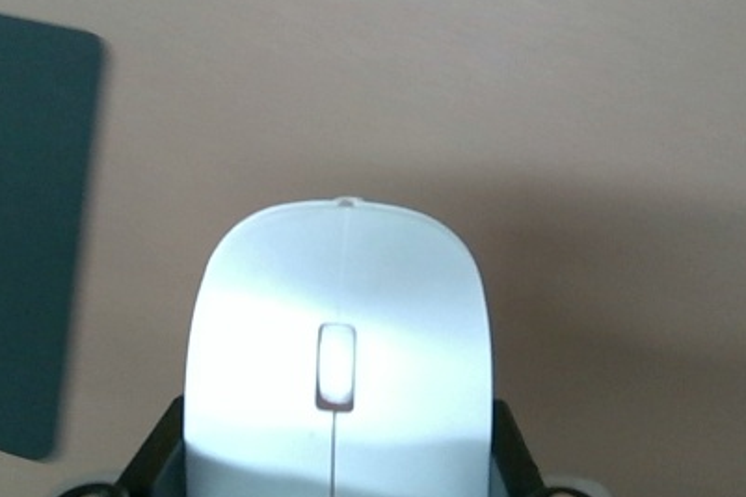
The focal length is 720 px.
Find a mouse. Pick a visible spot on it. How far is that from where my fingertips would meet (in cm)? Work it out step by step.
Where the fingertips would meet: at (340, 433), depth ≈ 16.4 cm
Mouse: at (335, 430), depth ≈ 14.1 cm
Forward = object depth − fingertip depth = 14.1 − 16.4 = -2.3 cm
Right of the fingertips ≈ 0.1 cm
Down from the fingertips ≈ -0.9 cm
Total distance = √(forward² + right² + down²) = √((-2.3)² + 0.1² + (-0.9)²) = 2.5 cm
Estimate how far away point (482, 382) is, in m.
0.142
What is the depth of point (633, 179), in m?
0.285
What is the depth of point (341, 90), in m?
0.300
